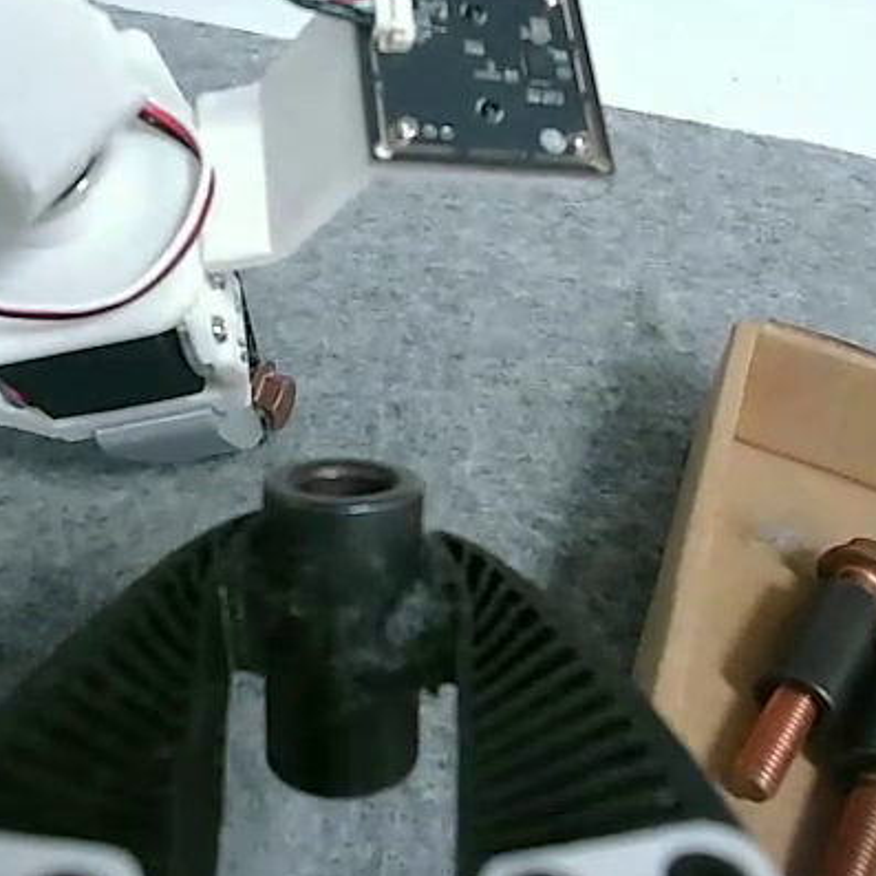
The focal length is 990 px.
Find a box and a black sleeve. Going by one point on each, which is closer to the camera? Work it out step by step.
Box: pixel (768, 389), depth: about 27.0 cm
Black sleeve: pixel (340, 645), depth: about 10.7 cm
Compare the depths: 10.7 < 27.0
Answer: black sleeve
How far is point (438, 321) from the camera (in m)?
0.308
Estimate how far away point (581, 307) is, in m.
0.325
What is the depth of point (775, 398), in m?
0.271
